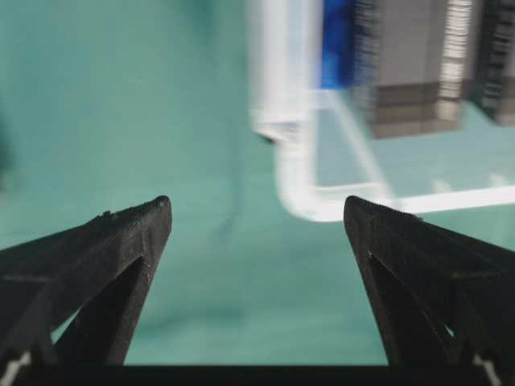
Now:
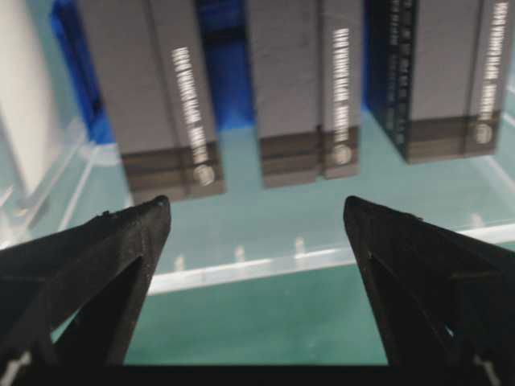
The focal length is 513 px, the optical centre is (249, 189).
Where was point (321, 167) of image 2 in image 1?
out of view
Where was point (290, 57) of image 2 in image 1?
out of view
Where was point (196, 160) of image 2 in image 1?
[440, 96]
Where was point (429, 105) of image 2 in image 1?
out of view
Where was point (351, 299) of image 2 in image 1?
hidden
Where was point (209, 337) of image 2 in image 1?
[343, 293]
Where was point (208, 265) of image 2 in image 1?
[468, 193]
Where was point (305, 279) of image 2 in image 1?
hidden
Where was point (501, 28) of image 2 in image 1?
out of view
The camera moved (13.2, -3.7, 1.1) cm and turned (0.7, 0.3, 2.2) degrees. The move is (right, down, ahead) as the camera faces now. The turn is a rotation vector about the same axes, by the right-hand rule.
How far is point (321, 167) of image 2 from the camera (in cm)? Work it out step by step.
In image 1: out of view, so can't triangulate
Estimated depth ≈ 28.9 cm
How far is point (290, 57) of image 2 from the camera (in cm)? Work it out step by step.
In image 1: out of view, so can't triangulate
Estimated depth ≈ 25.3 cm
